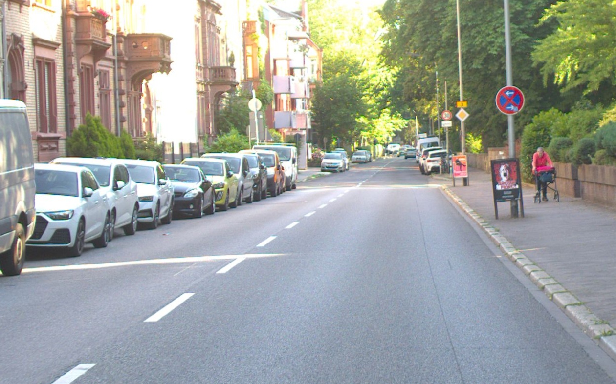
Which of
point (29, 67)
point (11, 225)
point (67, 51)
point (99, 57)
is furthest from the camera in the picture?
point (99, 57)

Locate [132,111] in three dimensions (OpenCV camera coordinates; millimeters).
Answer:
(-6425, -2941, 61376)

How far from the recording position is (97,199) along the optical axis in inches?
1057

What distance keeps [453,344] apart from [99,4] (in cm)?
4412

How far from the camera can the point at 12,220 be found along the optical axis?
21.1 m

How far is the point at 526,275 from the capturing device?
1995 centimetres

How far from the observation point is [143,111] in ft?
205

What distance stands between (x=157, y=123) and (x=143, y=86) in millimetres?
3169

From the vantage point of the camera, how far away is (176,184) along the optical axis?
37.5 m

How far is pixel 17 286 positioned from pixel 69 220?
509cm

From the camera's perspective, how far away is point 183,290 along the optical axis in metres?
18.6

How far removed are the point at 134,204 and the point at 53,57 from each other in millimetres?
18220

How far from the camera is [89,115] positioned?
173ft

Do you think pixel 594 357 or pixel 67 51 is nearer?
pixel 594 357

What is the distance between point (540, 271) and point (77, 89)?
3332 centimetres

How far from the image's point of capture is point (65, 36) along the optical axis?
167 feet

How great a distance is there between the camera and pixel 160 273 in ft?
70.2

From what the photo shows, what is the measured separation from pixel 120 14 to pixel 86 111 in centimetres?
377

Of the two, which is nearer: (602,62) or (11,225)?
(11,225)

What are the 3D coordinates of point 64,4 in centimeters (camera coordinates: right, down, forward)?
(-738, -567, 5081)

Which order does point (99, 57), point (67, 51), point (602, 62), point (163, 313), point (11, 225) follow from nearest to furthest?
1. point (163, 313)
2. point (11, 225)
3. point (67, 51)
4. point (99, 57)
5. point (602, 62)

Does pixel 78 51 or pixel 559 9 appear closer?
pixel 78 51

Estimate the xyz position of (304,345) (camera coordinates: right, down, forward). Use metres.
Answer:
(-0.02, 1.20, 13.20)
